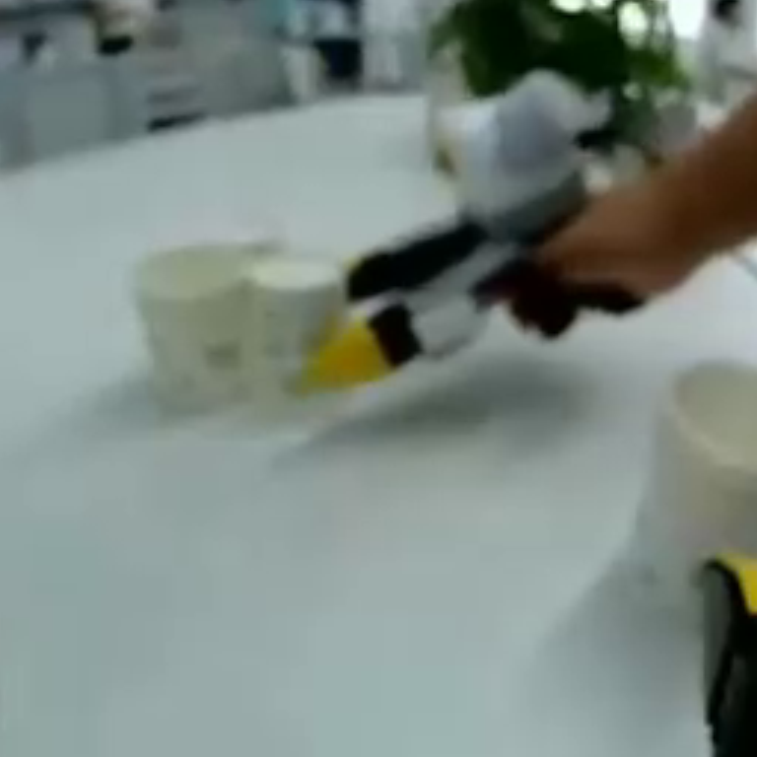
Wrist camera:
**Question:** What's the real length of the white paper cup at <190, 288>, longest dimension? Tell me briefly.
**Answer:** Roughly 9.7 cm at its longest.

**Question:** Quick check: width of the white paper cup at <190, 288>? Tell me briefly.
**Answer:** The white paper cup at <190, 288>: about 5.7 cm.

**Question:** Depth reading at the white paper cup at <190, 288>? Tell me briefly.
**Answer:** I'd estimate 35.3 cm.

